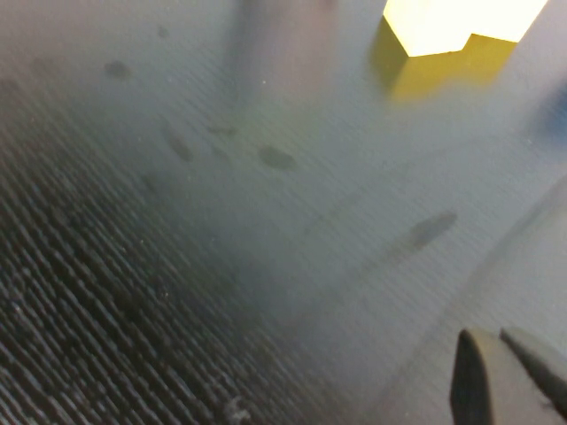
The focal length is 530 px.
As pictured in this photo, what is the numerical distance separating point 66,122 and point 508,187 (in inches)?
7.62

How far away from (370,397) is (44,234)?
0.13 m

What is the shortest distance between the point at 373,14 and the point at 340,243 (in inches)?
5.80

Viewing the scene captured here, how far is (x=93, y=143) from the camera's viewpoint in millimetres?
215

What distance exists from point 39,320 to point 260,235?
8.2 centimetres

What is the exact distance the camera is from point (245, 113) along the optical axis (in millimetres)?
238

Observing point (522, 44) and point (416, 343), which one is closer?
point (416, 343)

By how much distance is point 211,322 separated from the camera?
18.7 cm

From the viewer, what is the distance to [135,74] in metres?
0.24

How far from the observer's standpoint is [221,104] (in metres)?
0.24

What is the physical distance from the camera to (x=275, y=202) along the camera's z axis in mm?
218

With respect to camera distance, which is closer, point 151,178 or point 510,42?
point 151,178

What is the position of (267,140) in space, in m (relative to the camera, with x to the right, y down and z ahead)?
(-0.004, -0.034, 0.233)

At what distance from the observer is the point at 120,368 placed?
17.4 centimetres

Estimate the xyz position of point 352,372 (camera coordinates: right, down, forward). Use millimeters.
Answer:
(27, 54, 189)

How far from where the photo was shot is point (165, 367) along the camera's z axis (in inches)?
6.97

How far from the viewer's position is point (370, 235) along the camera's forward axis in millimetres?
219

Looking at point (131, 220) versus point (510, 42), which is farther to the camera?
point (510, 42)

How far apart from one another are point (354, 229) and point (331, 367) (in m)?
0.06

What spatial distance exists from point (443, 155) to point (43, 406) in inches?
7.50

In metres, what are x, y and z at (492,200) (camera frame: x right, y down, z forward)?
(0.096, -0.008, 0.240)
